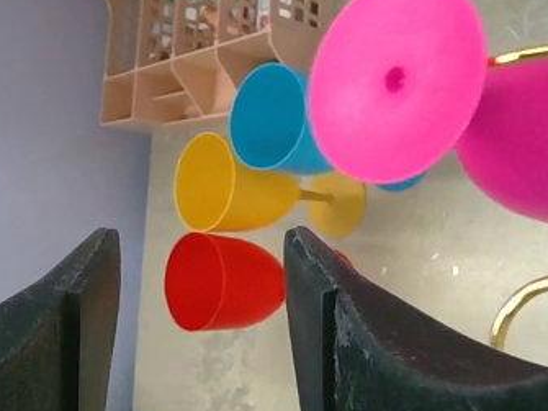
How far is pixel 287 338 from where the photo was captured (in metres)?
0.682

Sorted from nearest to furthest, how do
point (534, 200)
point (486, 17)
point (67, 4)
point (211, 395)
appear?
point (534, 200)
point (486, 17)
point (211, 395)
point (67, 4)

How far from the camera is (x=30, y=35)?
0.821 meters

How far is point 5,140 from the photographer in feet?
2.627

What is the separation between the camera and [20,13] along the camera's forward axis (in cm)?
81.1

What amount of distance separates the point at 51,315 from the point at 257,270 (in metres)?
0.443

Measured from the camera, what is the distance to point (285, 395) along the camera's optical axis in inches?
26.73

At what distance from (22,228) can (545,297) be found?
619mm

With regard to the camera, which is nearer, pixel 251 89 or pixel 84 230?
pixel 251 89

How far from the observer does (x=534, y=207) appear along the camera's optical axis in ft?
0.978

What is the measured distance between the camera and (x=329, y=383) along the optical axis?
3.74 inches

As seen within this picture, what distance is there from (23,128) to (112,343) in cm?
75.6

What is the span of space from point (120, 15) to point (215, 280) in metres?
0.446

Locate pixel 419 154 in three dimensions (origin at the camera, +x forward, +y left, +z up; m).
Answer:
(0.217, -0.047, 0.017)

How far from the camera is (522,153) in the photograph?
27.0 centimetres

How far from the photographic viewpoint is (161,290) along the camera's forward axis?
0.860 metres

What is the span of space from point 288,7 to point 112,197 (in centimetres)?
41.5

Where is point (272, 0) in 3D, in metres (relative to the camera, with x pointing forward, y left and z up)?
(0.614, 0.002, 0.198)

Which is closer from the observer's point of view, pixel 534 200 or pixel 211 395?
pixel 534 200

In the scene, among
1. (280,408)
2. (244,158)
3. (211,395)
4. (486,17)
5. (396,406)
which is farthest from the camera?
(211,395)

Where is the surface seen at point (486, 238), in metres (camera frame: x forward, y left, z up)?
(0.532, -0.168, -0.025)

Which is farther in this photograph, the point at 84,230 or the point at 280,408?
the point at 84,230

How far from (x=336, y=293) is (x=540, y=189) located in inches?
8.18
